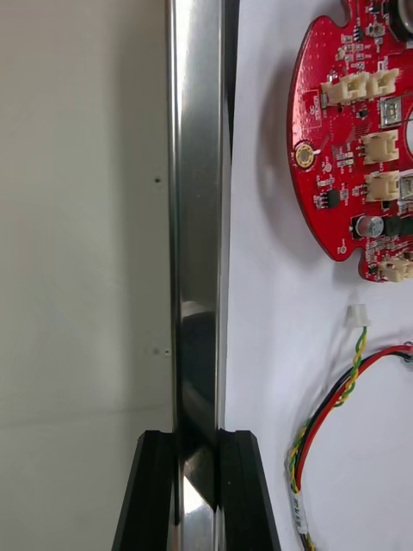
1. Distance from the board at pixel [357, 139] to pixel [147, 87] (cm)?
About 7.8cm
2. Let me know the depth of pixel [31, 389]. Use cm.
About 12.9cm
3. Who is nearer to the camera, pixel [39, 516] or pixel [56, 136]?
Pixel [56, 136]
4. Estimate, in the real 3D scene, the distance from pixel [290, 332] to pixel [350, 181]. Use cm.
About 6.5cm
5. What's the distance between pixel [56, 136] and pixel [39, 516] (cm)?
About 15.4cm
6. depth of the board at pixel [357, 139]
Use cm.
About 12.6cm
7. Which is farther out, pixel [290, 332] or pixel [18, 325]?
Pixel [290, 332]
